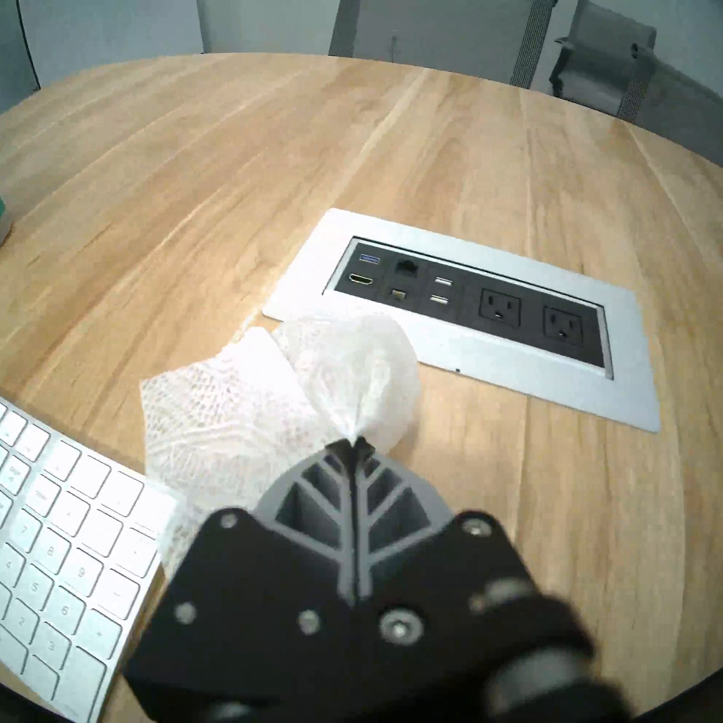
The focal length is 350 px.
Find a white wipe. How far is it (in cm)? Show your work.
Position in the image: (234, 418)
Edge pixels: (153, 481), (405, 335)
Apparent span = sqrt((405 - 153)**2 + (481 - 335)**2) = 291 px
Real span ~ 12.8 cm
Distance from the camera = focal length * real span / apparent span = 350 * 12.8 / 291 = 15.4 cm
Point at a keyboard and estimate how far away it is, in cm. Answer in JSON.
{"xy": [36, 533], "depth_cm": 12.8}
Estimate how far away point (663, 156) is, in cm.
43.7
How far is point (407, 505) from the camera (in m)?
0.086
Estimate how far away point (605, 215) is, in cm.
30.5
